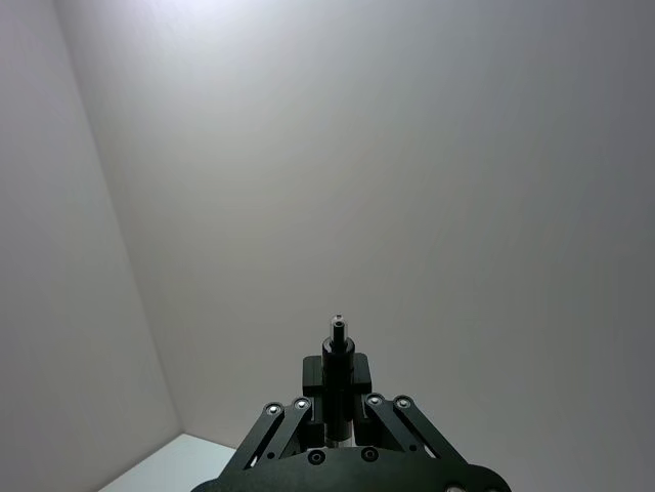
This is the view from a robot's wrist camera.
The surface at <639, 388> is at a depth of 15.6 inches.
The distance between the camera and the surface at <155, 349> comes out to 37.2 inches.
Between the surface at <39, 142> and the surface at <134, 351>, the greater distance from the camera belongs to the surface at <134, 351>.
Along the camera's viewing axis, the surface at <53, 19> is 31.5 inches out.
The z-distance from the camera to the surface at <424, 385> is 21.4 inches.
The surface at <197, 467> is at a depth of 32.4 inches.
